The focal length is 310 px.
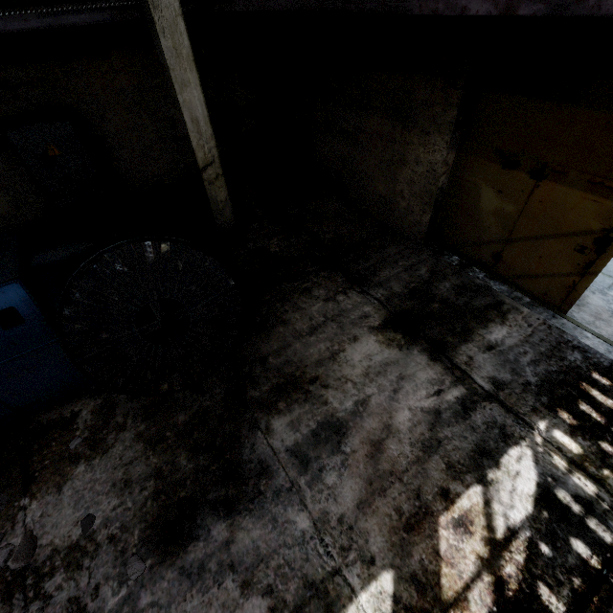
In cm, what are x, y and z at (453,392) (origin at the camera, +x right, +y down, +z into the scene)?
(205, 120, 427)

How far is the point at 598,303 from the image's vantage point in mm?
5523

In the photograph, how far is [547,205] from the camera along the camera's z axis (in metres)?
4.60

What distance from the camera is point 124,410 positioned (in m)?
4.38

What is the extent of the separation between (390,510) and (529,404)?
236 cm

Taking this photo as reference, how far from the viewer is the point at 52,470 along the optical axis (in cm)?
387

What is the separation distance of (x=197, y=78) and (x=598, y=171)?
20.6ft

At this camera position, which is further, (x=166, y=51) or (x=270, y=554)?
(x=166, y=51)

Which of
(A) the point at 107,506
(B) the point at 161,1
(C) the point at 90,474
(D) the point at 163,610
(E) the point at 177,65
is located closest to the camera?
(D) the point at 163,610

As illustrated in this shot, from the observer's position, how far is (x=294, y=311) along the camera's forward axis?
217 inches

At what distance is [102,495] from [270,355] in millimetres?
2661

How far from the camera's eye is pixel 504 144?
15.5ft

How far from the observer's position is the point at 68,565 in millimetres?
3205

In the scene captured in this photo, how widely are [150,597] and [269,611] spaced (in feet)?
3.88

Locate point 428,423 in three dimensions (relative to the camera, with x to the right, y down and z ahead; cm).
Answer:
(159, 153, 399)

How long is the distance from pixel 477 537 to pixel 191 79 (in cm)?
768

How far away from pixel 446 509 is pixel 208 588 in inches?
102

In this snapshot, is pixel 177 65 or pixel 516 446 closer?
pixel 516 446

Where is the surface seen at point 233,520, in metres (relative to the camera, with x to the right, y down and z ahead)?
(-0.81, 2.37, 3.39)

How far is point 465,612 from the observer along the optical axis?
9.18 feet

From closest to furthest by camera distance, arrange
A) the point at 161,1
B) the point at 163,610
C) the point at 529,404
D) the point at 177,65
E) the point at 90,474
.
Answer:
1. the point at 163,610
2. the point at 90,474
3. the point at 529,404
4. the point at 161,1
5. the point at 177,65

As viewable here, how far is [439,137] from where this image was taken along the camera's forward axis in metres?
5.24

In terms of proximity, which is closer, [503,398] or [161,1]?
[503,398]
